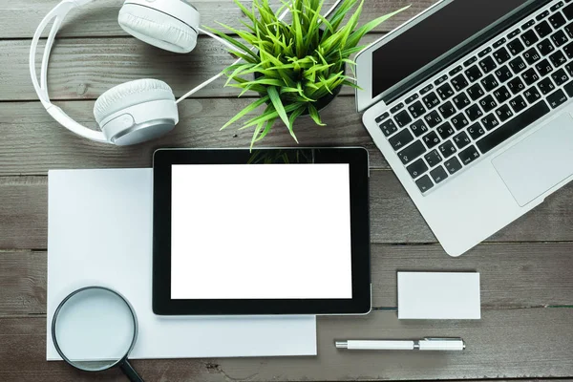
Query: how wide is the headphone ear cup seen at (136, 112), more than 5 cm? Yes or no?
Result: Yes.
Query: What would you say the width of the tablet seen at (260, 232) is? [cm]
Result: 23.6 cm.
Query: Teleop here, how wide is the silver pen seen at (403, 345) so I can set the jaws? [cm]
Result: 1.1 cm.
Query: Tell me the actual length of the silver pen seen at (403, 345). [cm]
Result: 14.4 cm.
Query: gripper aperture needed for the magnifying glass lens seen at (95, 329)? [cm]
Result: 9.1 cm.
Query: What is the distance between the camera and the headphone ear cup seen at (136, 112)? [cm]
Result: 79.6 cm.
Query: Can u tell how long the white business card seen at (438, 296) is
[cm]
Result: 9.1 cm.
